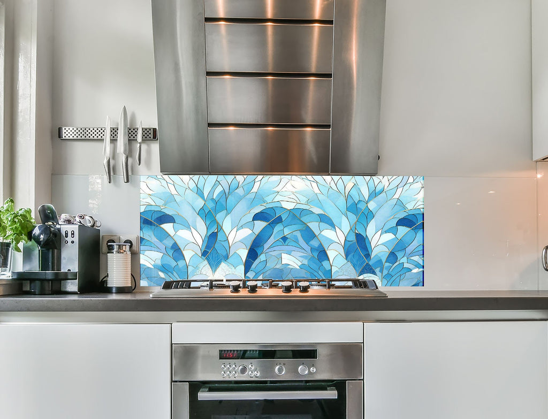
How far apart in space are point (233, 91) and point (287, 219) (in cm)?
62

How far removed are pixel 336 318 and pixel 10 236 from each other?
1.23 meters

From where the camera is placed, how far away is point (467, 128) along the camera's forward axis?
2125mm

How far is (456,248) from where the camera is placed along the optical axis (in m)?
2.10

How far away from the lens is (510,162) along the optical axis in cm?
213

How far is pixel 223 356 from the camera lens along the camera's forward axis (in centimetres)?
149

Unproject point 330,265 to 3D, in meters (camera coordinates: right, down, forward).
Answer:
(0.27, 0.26, 2.08)

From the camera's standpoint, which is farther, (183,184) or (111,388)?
(183,184)

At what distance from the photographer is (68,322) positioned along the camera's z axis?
59.2 inches

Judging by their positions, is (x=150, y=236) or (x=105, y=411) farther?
(x=150, y=236)

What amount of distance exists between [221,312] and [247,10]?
1.23 meters

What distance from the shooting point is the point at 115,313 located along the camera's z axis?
1511 millimetres

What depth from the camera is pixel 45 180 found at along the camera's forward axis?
2.01 meters

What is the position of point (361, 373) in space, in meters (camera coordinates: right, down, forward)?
(0.30, 0.55, 1.51)

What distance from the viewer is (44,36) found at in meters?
2.01

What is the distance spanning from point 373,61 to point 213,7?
0.71m

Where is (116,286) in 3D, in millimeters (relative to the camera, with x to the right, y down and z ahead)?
(-663, 325, 1881)

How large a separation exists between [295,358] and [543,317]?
0.89 metres

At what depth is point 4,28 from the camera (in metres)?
1.94

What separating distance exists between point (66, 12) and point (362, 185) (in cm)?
161

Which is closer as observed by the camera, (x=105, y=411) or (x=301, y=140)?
(x=105, y=411)
